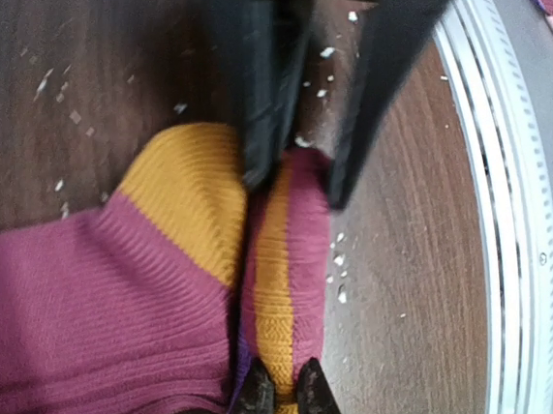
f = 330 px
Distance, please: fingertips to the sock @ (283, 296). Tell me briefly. The sock @ (283, 296) is located 3.1 centimeters from the end effector's fingertips.
